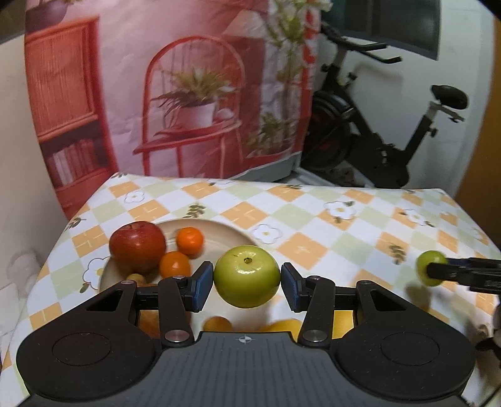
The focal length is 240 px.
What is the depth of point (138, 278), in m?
0.228
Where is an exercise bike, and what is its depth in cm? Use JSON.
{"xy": [375, 134], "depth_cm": 96.4}
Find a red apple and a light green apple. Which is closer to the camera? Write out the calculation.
Red apple: at (136, 246), depth ~ 22.9 cm
Light green apple: at (247, 275), depth ~ 13.6 cm
Depths: 13.6 < 22.9
Closer: light green apple
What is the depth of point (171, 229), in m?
0.304
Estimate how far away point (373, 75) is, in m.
1.133
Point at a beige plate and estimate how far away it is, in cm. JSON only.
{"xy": [216, 226], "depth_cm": 31.0}
